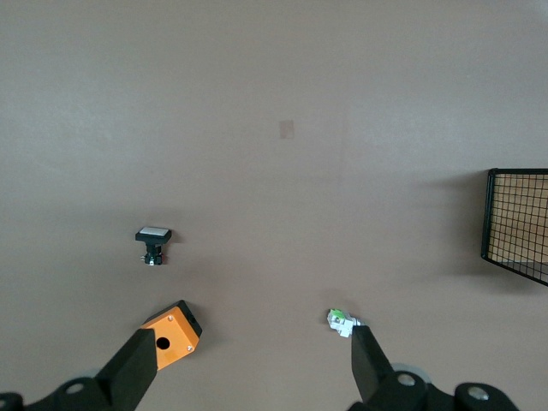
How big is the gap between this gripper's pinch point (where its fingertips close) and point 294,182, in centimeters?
40.7

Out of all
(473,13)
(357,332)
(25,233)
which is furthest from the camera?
(25,233)

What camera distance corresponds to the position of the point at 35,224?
1.836 ft

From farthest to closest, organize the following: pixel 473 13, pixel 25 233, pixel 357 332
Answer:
pixel 25 233 > pixel 473 13 > pixel 357 332

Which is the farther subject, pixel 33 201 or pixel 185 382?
pixel 185 382

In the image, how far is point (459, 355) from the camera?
0.598 m

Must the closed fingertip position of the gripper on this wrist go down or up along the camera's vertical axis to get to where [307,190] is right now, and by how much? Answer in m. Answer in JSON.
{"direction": "up", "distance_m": 0.094}

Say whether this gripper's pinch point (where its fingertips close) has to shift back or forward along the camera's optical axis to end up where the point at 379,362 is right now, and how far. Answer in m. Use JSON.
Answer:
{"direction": "back", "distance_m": 0.048}

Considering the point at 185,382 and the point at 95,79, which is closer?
the point at 95,79

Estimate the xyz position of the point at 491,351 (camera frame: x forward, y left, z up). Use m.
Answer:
(0.598, -0.391, -0.259)

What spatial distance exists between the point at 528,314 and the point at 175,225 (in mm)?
643

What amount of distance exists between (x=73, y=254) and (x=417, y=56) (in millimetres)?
663

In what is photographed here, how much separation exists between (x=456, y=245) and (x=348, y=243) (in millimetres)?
188

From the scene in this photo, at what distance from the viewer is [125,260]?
57.0cm

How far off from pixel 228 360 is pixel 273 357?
3.23 inches

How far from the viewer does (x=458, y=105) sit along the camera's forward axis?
0.541 meters

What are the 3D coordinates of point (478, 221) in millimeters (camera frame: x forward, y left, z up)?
(566, -347, -21)

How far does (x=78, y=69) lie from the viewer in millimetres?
528

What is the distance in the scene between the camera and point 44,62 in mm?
526

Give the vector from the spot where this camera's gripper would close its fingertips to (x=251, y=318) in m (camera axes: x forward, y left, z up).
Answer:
(0.421, 0.034, -0.130)

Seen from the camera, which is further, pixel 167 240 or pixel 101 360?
pixel 101 360

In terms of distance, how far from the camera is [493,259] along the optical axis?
56.8 cm

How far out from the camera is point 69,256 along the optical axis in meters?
0.568

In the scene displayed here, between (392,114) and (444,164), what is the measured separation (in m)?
0.123

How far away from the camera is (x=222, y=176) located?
0.553 m

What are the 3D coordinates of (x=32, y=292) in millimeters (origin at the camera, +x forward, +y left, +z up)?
(575, 426, -145)

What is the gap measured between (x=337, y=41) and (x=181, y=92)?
0.264 meters
